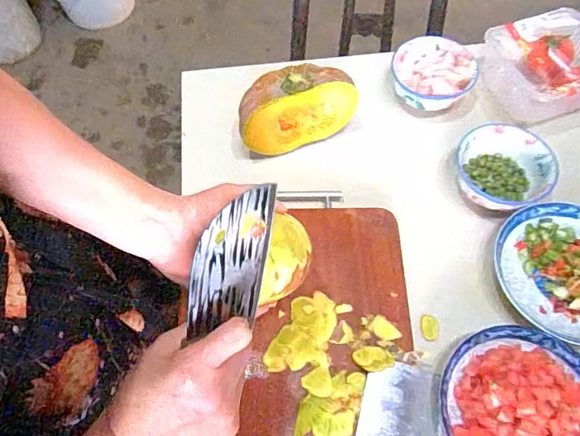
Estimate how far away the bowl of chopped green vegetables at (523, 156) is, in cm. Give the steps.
Opposite edges: (455, 166), (559, 166)
Physical size ≈ 14.3 cm
Size in pixels = 559 − 455 = 104 px
Focal length ≈ 450 px
Depth = focal length × physical size / size in pixels = 450 × 14.3 / 104 = 61.9 cm
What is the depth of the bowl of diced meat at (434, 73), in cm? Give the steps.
Opposite edges: (390, 71), (478, 71)
Physical size ≈ 13.5 cm
Size in pixels = 478 − 390 = 88 px
Depth = focal length × physical size / size in pixels = 450 × 13.5 / 88 = 69.0 cm
